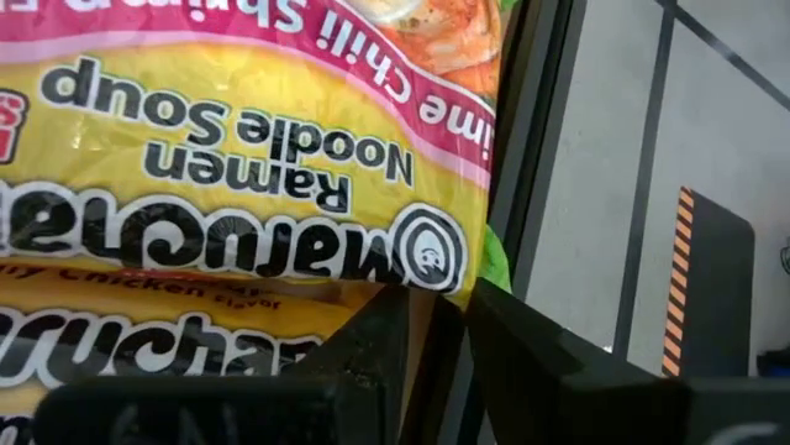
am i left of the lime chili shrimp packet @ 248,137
no
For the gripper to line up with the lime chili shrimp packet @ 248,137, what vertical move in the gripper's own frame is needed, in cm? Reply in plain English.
Offset is 4.5 centimeters up.
